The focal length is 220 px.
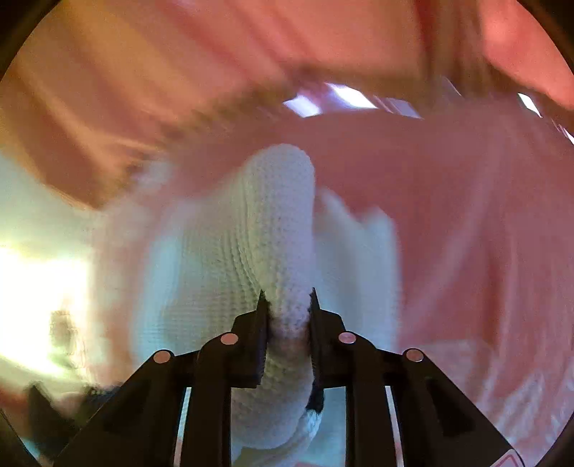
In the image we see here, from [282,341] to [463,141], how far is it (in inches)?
11.80

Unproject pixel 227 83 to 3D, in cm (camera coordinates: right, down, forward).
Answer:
(-11.0, -28.4, 31.5)

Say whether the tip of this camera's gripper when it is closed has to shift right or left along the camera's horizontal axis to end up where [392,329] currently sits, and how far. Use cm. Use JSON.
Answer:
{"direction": "right", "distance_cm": 8.4}

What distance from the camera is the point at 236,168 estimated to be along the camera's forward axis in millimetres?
331

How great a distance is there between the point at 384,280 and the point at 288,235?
10.3 cm

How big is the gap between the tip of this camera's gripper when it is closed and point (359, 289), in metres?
0.07

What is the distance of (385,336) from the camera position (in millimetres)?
156

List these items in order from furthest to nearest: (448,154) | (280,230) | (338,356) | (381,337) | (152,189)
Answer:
1. (152,189)
2. (448,154)
3. (381,337)
4. (280,230)
5. (338,356)

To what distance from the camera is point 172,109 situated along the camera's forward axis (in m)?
0.34

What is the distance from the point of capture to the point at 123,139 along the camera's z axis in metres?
0.37

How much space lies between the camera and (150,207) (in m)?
0.40

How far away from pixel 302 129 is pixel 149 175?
41.5 centimetres

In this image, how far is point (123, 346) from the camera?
0.832 feet

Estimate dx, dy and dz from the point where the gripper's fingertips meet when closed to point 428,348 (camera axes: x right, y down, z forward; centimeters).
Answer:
(11.4, 5.1, 1.1)

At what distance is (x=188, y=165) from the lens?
0.40m

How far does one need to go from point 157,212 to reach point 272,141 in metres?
0.25

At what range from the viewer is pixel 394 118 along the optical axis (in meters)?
0.26

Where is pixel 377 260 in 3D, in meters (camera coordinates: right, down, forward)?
(0.078, 0.016, 0.185)

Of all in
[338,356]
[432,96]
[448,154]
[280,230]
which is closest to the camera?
[338,356]

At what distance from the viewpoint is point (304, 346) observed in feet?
0.34

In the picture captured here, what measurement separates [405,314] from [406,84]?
0.31 metres

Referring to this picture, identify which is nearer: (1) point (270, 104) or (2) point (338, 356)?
(2) point (338, 356)

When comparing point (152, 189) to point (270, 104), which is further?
point (152, 189)

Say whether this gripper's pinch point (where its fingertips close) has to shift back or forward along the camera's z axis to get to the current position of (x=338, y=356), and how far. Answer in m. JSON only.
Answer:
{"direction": "back", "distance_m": 0.054}

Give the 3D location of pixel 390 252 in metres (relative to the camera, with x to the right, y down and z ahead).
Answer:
(0.092, 0.010, 0.185)

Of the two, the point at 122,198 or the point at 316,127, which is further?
the point at 122,198

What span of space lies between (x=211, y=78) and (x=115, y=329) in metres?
0.47
